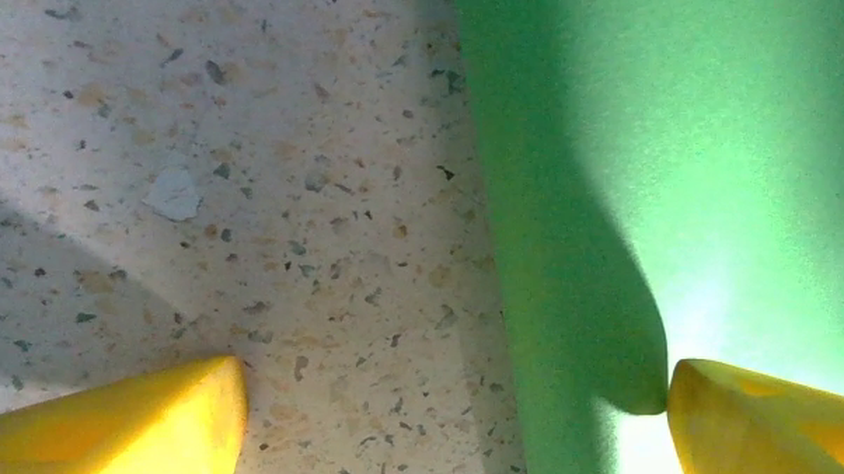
What planar nudge makes the fingers point straight at the thin bright green paper sheet at (677, 16), in mm? Positive means right and down. Answer: (36, -57)
How far should the end effector advance along its axis to be level with the thin bright green paper sheet at (677, 16), in mm? Answer: 26
